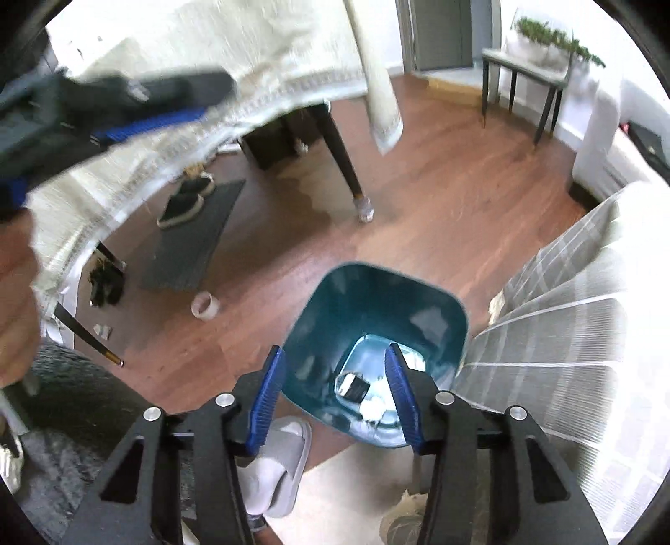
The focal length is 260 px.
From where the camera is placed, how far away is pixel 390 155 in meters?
0.94

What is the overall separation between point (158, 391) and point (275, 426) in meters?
0.45

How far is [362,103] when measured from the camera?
4.215ft

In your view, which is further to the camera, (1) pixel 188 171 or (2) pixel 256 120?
(1) pixel 188 171

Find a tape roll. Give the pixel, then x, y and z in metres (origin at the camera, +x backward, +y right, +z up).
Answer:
(205, 306), at (-0.747, -0.410, -0.077)

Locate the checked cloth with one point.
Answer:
[561,356]

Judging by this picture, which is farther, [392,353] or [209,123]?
[209,123]

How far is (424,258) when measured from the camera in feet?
2.25

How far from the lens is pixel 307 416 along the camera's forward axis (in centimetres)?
53.8

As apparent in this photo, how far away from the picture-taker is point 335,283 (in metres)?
0.40

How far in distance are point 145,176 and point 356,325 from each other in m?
0.53

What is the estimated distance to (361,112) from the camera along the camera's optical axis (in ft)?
3.96

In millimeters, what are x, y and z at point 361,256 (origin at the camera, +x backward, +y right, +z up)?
(-726, 77, 73)

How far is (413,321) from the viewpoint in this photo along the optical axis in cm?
46.0

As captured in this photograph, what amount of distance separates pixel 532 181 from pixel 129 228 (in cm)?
207.2

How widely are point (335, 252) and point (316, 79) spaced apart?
489mm

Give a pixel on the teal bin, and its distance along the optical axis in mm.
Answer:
[373, 319], 553 mm

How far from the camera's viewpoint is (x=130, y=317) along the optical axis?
2.642 feet

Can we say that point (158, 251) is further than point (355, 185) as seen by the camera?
Yes

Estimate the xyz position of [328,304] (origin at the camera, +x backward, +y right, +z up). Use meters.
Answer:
(-0.425, -0.010, -0.036)
